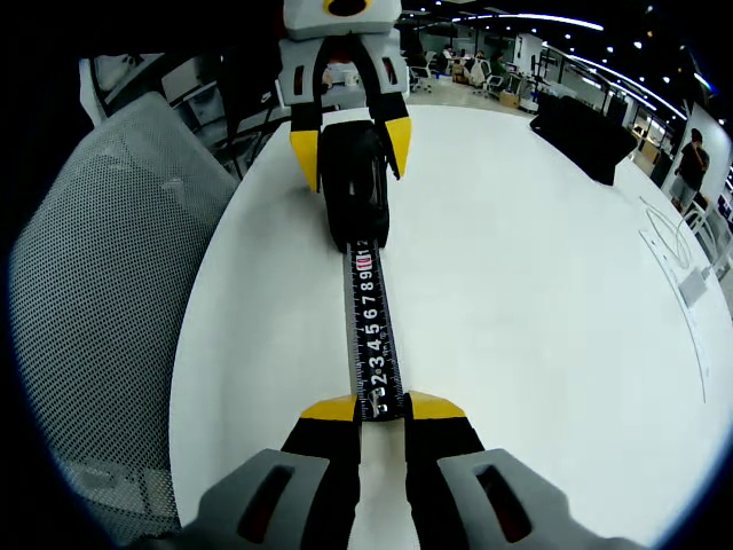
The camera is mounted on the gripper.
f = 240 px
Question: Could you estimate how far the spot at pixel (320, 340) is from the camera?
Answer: 14.6 centimeters

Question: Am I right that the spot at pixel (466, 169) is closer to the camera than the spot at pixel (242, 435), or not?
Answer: nope

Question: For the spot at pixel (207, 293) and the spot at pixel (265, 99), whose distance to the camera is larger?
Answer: the spot at pixel (265, 99)

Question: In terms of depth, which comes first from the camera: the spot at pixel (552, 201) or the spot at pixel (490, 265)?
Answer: the spot at pixel (490, 265)

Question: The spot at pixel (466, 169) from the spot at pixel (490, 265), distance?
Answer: 15.1 centimeters

